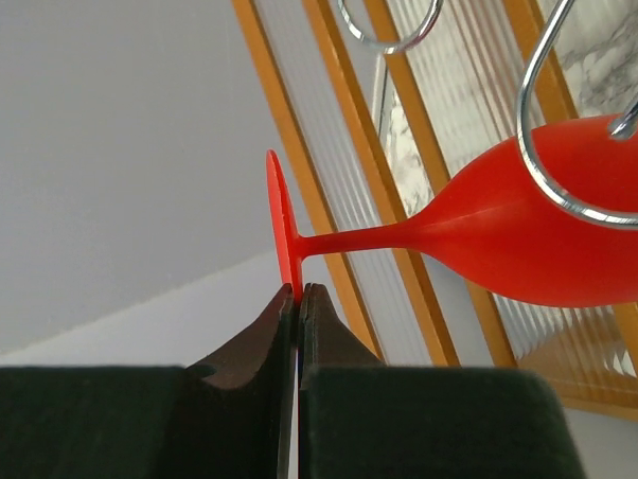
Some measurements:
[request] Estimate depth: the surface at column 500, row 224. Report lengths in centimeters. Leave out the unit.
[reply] 14.3
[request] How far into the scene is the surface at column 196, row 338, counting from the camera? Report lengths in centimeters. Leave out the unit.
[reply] 55.3
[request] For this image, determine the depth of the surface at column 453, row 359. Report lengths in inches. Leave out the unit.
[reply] 9.6
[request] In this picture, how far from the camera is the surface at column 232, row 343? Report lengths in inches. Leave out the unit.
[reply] 3.6
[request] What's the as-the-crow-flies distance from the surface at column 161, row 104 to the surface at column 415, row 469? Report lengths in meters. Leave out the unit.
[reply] 0.536
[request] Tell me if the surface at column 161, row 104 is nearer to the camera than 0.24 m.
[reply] No.
